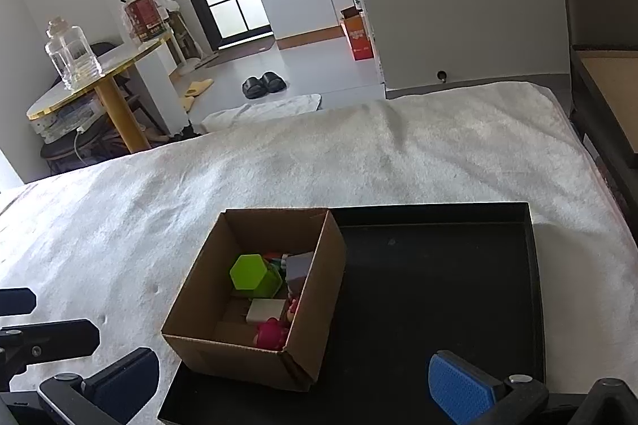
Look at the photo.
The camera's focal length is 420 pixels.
If the black tray at [439, 308] were pushed to the left in the image, would it end up nearer the photo's centre?
yes

Should the camera swing left or right to carry the black tray at [439, 308] away from the centre of the view?
left

